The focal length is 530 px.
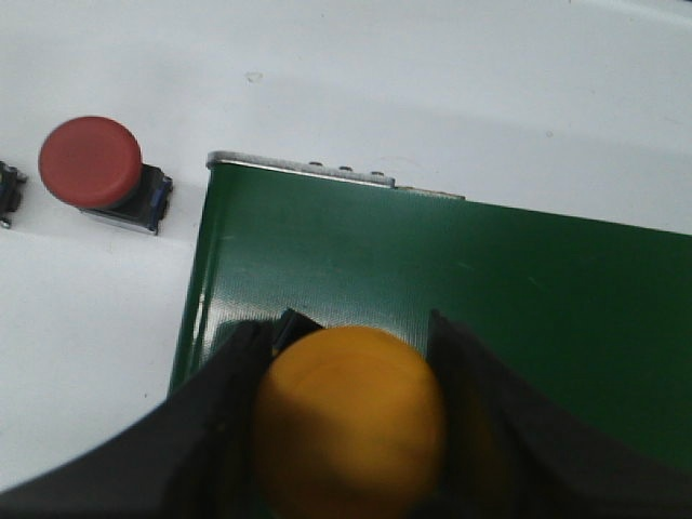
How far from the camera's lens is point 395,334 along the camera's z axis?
0.22m

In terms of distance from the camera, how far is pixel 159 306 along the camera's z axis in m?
0.27

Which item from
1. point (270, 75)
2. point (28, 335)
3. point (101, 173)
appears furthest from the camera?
point (270, 75)

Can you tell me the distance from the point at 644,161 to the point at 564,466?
31.6cm

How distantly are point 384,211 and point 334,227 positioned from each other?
23 mm

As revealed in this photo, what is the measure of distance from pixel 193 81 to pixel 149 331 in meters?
0.14

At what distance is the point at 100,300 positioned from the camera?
0.27 meters

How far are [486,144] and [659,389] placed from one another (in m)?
0.16

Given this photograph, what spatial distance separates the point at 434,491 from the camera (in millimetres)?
104

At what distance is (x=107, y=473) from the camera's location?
0.07 meters

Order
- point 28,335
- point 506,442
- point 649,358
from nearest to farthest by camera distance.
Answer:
point 506,442 < point 649,358 < point 28,335

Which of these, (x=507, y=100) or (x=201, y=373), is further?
(x=507, y=100)

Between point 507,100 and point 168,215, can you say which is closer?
point 168,215

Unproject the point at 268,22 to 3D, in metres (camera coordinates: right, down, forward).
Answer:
(-0.046, -0.126, 0.315)

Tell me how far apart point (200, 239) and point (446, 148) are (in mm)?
162

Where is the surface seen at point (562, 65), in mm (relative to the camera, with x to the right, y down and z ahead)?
(136, -108, 338)

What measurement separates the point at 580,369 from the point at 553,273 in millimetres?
42

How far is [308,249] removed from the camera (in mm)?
222

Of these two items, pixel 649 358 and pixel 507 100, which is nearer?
pixel 649 358

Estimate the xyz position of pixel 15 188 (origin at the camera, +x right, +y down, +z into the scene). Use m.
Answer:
(-0.167, -0.024, 0.270)

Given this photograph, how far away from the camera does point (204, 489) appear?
76mm

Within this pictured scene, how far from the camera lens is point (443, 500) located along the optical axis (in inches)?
4.14

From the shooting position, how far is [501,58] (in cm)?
33.3
